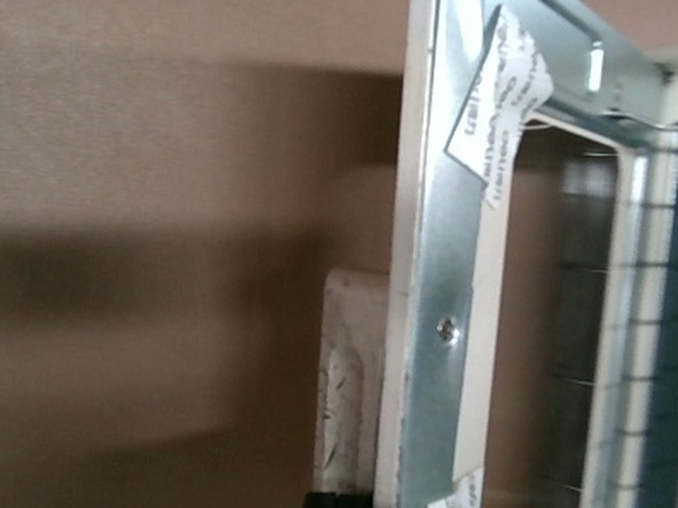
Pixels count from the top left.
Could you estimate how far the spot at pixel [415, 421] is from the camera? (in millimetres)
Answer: ~133 mm
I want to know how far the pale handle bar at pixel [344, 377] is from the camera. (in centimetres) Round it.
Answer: ~16 cm
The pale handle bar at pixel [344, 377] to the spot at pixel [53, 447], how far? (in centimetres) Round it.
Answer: ~11 cm
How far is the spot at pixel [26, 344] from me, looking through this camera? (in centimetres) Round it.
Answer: ~21 cm
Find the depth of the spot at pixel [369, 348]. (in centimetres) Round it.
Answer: ~16 cm
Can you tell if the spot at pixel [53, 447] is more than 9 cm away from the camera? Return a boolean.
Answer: true
